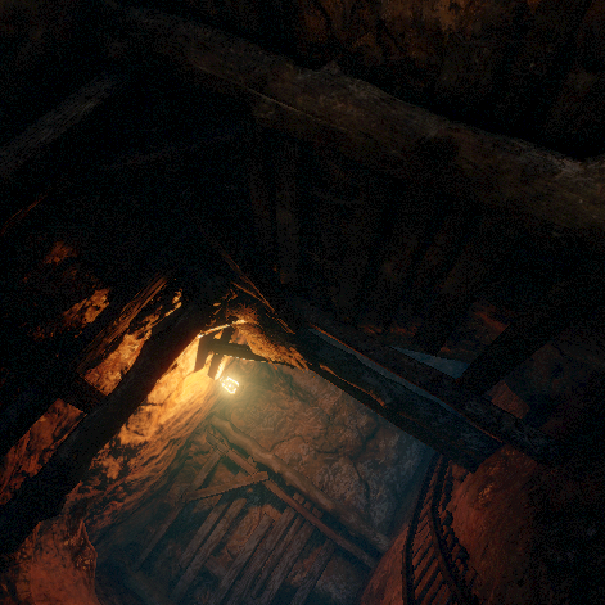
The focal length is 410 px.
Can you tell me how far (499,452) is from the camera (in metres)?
5.24

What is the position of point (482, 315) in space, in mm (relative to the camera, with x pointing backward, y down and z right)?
(-4327, 136, 1775)

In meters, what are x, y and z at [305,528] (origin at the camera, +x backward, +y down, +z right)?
(-8.71, 4.82, 0.01)

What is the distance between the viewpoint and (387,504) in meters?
9.65

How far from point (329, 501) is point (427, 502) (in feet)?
7.63

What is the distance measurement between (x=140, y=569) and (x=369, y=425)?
19.7ft

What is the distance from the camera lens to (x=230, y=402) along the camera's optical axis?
32.9 ft

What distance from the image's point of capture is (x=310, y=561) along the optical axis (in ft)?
28.1

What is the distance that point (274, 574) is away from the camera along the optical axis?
8287mm

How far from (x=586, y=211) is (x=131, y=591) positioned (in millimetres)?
9945

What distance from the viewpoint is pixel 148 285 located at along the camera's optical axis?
4301 mm

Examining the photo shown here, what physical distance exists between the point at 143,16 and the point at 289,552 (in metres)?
9.23

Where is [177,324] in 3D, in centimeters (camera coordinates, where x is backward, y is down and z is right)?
(-464, 26, -146)

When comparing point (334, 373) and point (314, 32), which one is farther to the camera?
point (334, 373)

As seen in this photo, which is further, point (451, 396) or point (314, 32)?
point (451, 396)

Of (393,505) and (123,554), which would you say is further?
(393,505)

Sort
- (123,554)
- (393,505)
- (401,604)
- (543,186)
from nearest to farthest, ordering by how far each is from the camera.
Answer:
(543,186)
(401,604)
(123,554)
(393,505)

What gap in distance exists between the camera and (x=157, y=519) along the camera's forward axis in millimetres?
9191

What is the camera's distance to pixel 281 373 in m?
10.5

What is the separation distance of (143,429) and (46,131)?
16.6ft

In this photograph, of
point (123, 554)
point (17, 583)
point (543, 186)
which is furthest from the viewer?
point (123, 554)

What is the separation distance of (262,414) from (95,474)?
478cm

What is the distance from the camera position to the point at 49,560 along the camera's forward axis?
5625 mm
